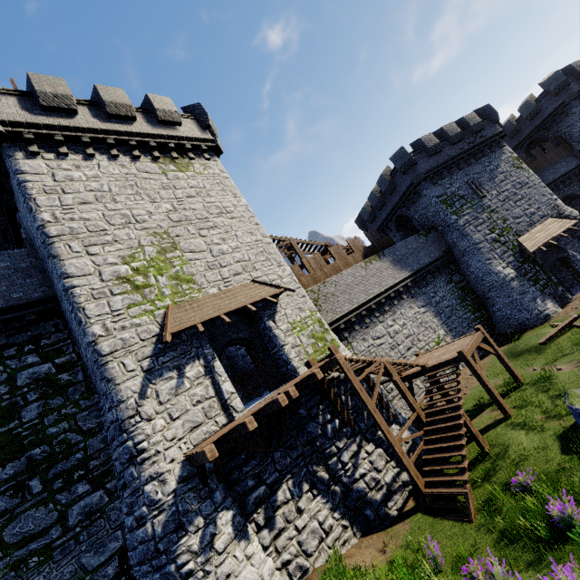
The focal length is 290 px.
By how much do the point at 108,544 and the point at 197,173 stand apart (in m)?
16.2

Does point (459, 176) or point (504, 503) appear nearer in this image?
point (504, 503)

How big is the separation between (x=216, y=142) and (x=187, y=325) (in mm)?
12550

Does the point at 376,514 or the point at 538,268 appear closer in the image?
the point at 376,514

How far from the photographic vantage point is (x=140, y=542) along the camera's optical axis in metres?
7.93

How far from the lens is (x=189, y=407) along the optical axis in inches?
392

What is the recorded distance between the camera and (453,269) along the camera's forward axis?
2420 cm

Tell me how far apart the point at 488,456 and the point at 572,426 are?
9.65 ft

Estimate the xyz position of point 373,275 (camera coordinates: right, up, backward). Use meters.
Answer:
(5.98, 1.07, -20.70)

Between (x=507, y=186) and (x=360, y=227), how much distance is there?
546 inches

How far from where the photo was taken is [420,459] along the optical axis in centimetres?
1270

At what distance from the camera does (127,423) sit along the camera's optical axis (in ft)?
29.2

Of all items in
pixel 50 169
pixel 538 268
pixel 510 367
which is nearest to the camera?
pixel 50 169

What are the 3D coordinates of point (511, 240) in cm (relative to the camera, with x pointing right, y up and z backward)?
(1762, 393, -2306)

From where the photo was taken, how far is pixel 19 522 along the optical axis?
8.77 meters

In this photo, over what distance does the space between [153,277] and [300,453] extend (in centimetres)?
910

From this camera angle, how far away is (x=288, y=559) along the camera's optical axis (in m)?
9.09

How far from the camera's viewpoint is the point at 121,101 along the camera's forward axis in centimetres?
1460

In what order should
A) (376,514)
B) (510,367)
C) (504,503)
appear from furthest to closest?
(510,367) > (376,514) > (504,503)

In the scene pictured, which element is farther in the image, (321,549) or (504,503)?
(321,549)

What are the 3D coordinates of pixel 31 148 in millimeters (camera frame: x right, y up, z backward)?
(-10504, 5758, -11773)

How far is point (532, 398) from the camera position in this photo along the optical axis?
12875mm

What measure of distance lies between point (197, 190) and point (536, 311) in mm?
24261
